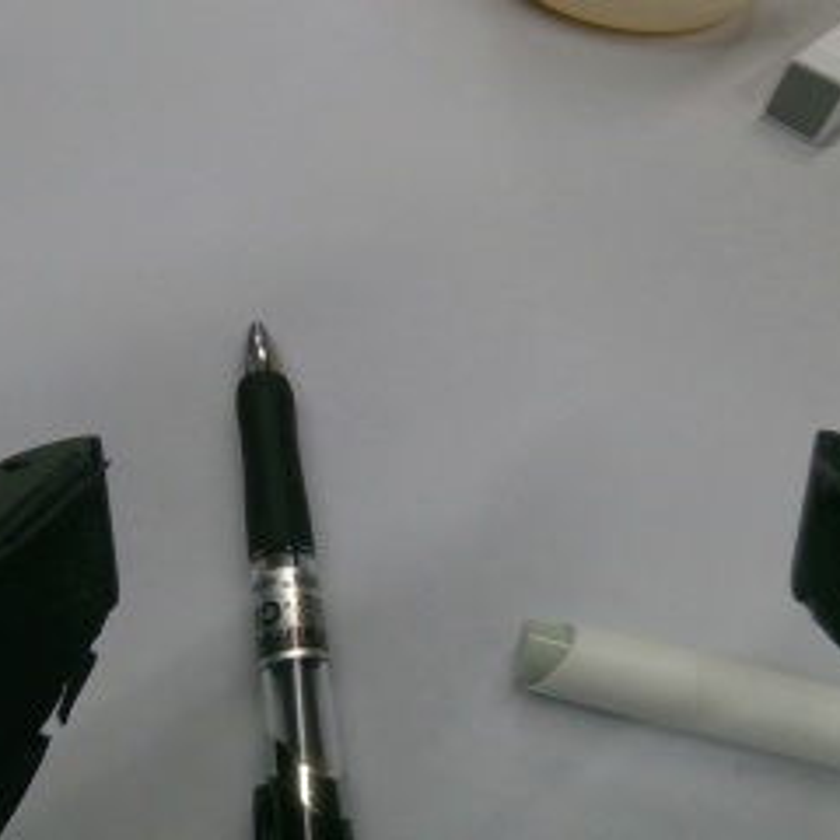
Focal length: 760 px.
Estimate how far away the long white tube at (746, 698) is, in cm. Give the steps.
Physical size ≈ 1.3 cm
Endpoints: (735, 744), (755, 666)
Apparent size = √((755 − 735)² + (744 − 666)²) = 81 px
Distance = focal length × physical size ÷ apparent size = 760 × 1.3 ÷ 81 = 12.2 cm
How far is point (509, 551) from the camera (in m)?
0.145
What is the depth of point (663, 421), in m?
0.164
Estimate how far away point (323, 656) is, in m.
0.125
